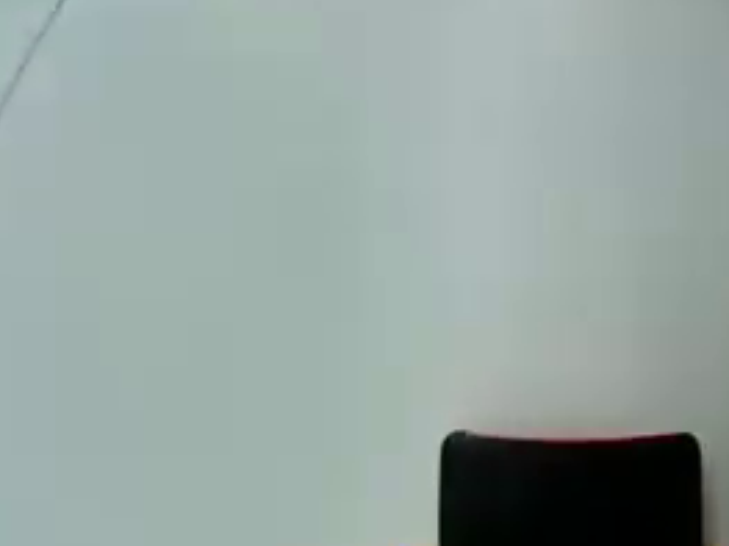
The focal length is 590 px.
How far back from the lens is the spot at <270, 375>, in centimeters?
16.4
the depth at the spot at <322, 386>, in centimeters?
15.7
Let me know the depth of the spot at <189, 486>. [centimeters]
16.3
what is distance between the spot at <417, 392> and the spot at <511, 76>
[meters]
0.099
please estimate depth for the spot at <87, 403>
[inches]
7.4
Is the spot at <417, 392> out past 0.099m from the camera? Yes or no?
Yes.
